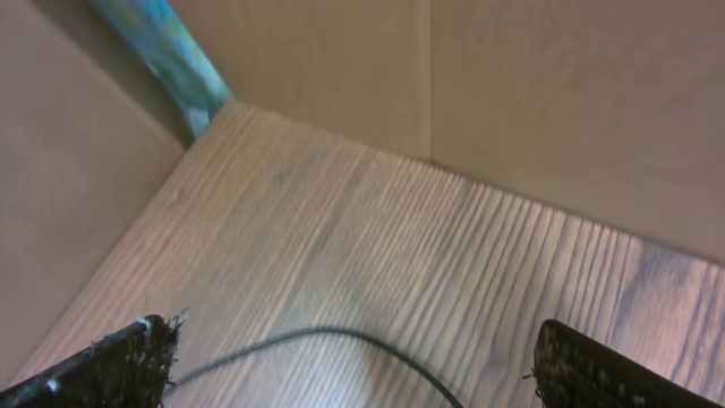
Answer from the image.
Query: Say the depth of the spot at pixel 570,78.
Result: roughly 17.7 cm
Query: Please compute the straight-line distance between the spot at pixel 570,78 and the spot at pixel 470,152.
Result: roughly 9.8 cm
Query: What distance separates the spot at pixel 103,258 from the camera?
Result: roughly 31.8 cm
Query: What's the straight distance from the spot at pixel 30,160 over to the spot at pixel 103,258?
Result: roughly 10.8 cm
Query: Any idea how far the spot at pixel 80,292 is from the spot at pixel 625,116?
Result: roughly 40.9 cm
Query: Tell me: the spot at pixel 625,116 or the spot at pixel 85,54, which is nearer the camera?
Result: the spot at pixel 625,116
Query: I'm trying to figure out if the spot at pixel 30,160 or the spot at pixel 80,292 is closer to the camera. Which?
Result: the spot at pixel 30,160
